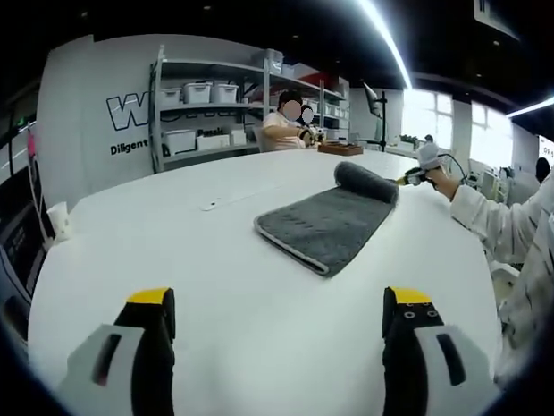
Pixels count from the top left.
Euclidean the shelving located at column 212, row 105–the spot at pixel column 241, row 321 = 224 cm
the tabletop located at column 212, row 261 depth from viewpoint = 25 cm
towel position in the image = column 332, row 221
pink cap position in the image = not in this picture
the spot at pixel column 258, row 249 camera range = 27 cm
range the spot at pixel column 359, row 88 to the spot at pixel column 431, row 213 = 650 cm
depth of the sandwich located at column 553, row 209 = sandwich not visible
